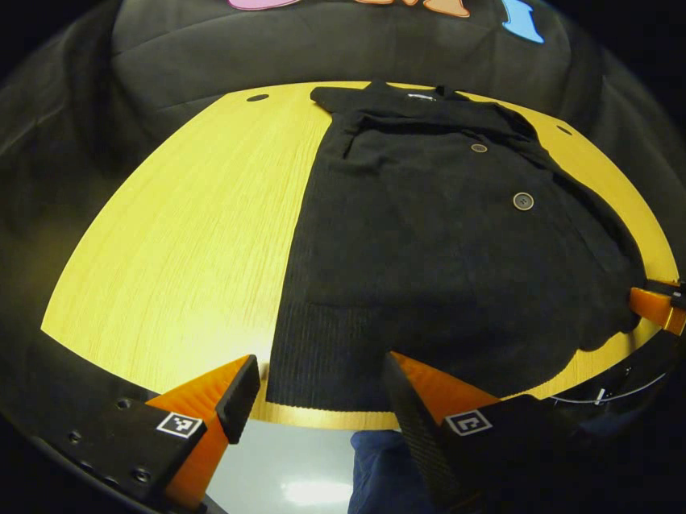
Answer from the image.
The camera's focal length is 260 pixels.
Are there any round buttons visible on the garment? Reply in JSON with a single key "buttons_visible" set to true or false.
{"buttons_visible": true}
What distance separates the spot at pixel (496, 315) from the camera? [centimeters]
I'd estimate 14.5 centimeters.
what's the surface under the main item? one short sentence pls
It's a light yellow wood-grain tabletop.
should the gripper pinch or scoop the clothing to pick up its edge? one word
Pinch
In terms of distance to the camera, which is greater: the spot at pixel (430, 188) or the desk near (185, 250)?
That's the spot at pixel (430, 188).
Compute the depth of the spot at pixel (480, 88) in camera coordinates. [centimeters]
I'd say 53.6 centimeters.
